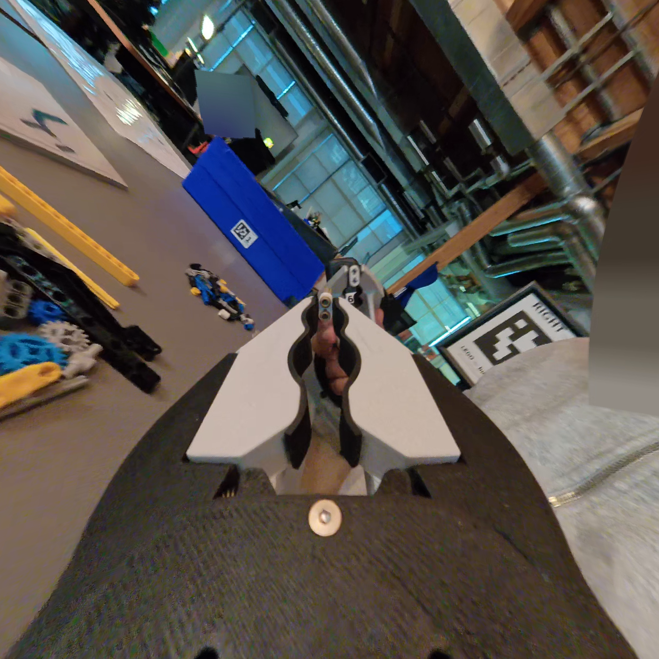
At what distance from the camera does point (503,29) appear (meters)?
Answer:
2.030 meters
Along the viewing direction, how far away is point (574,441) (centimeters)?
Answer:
21.2 centimeters
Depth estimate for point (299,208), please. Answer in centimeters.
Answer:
438.8 centimeters
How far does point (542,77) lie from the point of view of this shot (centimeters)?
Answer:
209.3 centimeters
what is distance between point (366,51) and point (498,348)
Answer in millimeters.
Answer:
5301 millimeters
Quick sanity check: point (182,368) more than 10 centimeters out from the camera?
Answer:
Yes
